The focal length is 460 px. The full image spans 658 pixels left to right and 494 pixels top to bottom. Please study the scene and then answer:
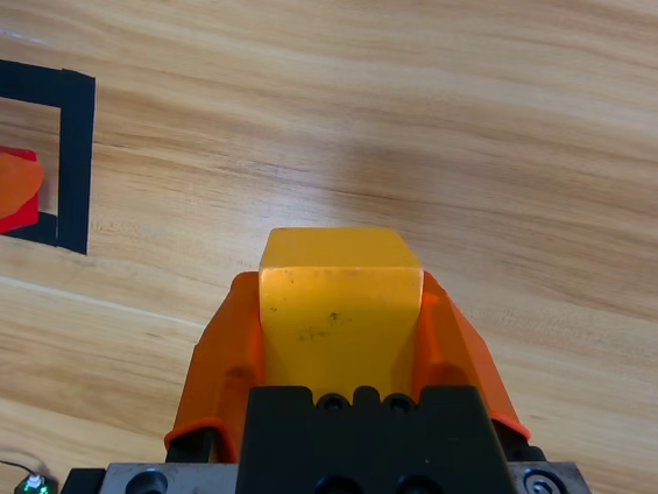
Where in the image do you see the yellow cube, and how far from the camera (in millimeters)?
(340,301), 116 millimeters

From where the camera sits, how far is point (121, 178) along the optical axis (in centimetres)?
25.6

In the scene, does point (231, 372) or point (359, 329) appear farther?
point (359, 329)

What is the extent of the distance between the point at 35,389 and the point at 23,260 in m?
0.093

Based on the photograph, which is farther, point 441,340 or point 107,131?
point 107,131

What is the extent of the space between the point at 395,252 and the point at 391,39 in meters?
0.142

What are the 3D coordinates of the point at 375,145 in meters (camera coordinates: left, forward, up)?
(-0.024, 0.238, 0.052)

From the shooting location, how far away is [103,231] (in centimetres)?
26.5

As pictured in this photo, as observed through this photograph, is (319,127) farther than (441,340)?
Yes

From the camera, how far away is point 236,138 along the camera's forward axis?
244mm

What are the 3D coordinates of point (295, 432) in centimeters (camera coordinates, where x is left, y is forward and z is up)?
(0.5, 7.0, -2.9)

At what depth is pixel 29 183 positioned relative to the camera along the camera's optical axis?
235 mm

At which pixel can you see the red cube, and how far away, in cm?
(23,213), 24.6 cm

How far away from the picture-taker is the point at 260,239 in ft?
0.842

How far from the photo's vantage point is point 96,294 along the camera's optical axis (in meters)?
0.276

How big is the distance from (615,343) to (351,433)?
0.238 meters

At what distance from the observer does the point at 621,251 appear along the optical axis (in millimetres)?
239

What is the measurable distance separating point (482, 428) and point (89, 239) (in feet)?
0.854

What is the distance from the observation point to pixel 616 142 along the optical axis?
0.742 feet
